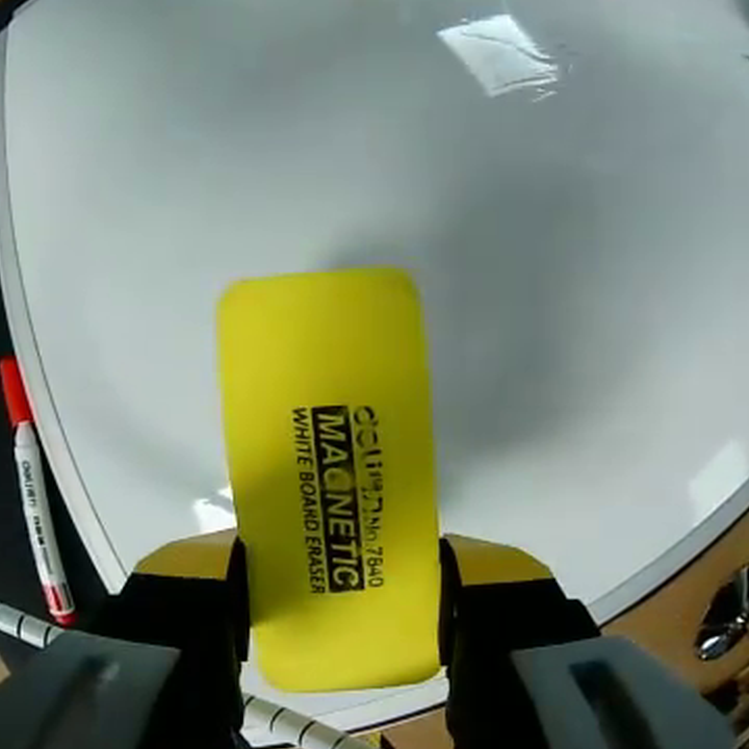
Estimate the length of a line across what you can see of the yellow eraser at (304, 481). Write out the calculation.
True size ≈ 4.6 cm
Edges: (231, 486), (433, 474)
Apparent size = √((433 - 231)² + (486 - 474)²) = 202 px
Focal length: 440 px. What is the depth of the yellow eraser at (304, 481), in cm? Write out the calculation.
Depth = focal length · true size / apparent size = 440 · 4.6 / 202 = 10.0 cm
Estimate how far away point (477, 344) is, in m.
0.18
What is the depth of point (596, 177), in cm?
17.9
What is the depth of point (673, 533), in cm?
16.4
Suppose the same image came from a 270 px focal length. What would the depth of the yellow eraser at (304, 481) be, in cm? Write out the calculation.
Depth = focal length · true size / apparent size = 270 · 4.6 / 202 = 6.1 cm
